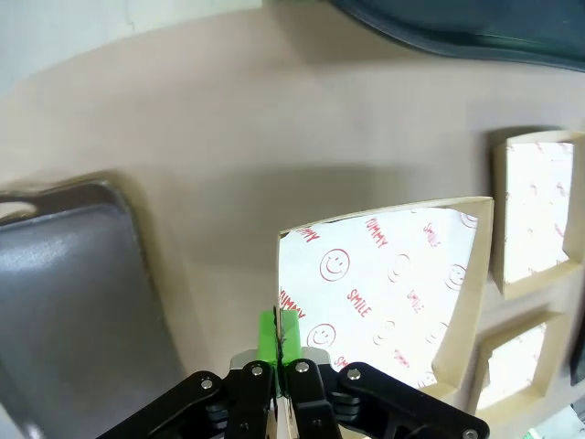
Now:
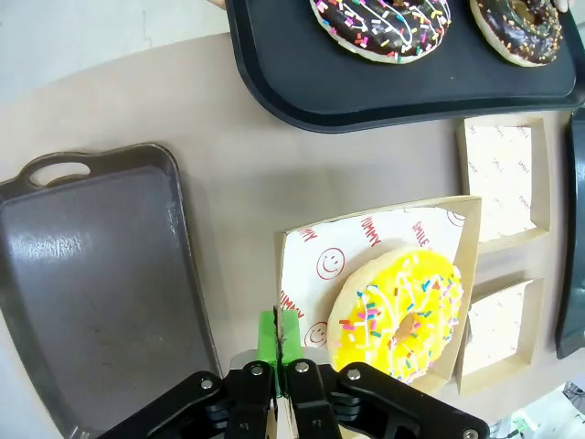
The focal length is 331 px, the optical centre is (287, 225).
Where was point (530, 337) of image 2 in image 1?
[547, 372]
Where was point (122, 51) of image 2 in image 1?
[66, 53]
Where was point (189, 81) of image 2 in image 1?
[148, 89]
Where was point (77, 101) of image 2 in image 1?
[17, 121]
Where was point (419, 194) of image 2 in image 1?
hidden
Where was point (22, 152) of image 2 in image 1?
out of view
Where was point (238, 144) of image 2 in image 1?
[214, 172]
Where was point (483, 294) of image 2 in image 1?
[505, 336]
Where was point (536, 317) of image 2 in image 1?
[555, 352]
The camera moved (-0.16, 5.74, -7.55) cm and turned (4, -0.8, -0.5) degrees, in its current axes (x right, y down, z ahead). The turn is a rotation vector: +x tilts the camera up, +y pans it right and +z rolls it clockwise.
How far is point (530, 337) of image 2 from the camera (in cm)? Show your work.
Match in image 1: (547, 372)
Lens distortion: too large to triangulate
Depth by eye ≈ 36.6 cm
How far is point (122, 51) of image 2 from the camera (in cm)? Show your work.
Match in image 1: (66, 53)
Lens distortion: too large to triangulate
Depth by eye ≈ 29.0 cm
